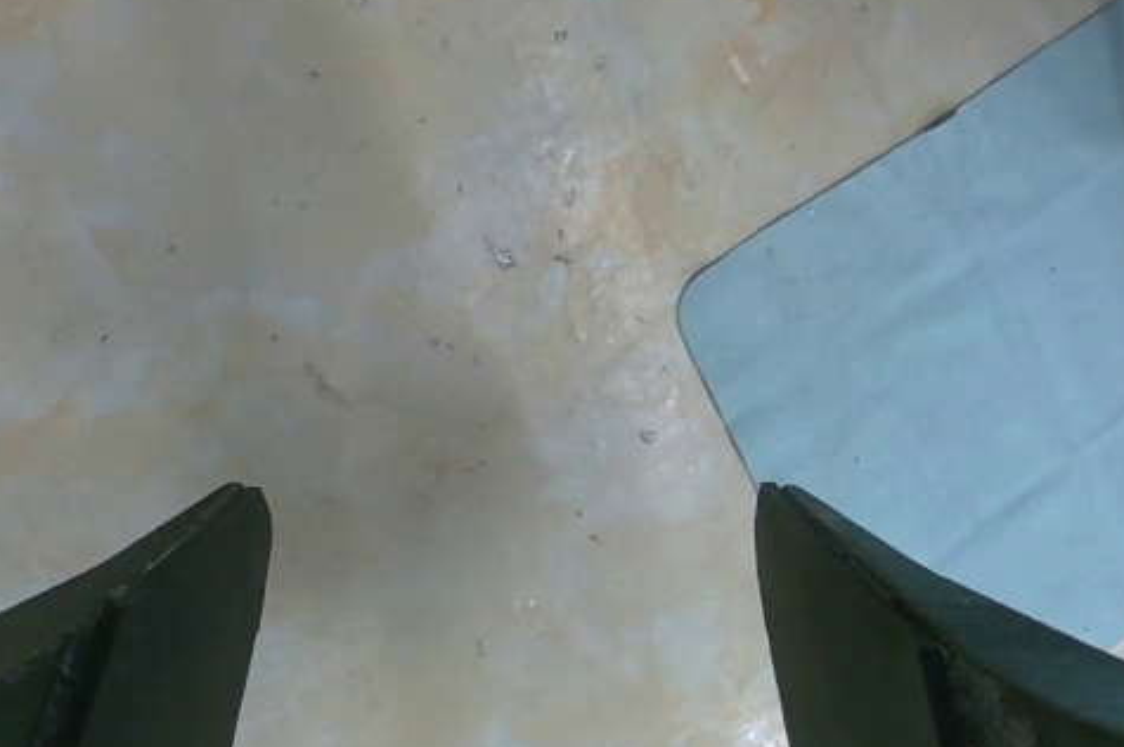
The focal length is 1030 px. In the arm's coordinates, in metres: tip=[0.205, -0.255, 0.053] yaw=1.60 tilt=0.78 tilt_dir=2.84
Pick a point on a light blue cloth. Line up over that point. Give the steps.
Light blue cloth: pixel (983, 346)
Spot straight below the gripper: (440, 455)
Offset right in the image ≈ 0.121 m
Offset up in the image ≈ 0.017 m
Image right, in the arm's axes = (cos(yaw), sin(yaw)) = (cos(1.60), sin(1.60)) = (-0.029, 1.000)
Image up, in the arm's axes = (-sin(yaw), cos(yaw)) = (-1.000, -0.029)
Move = offset right · image right + offset up · image up = 0.121 · (-0.029, 1.000) + 0.017 · (-1.000, -0.029) = (-0.021, 0.121) m
Target = tip + move = (0.205, -0.255) + (-0.021, 0.121) = (0.184, -0.134) m
Distance to move = √((-0.021)² + 0.121²) = 0.123 m
Lined up before moving (within 0.02 m)? 0.123 ≥ 0.02, so no
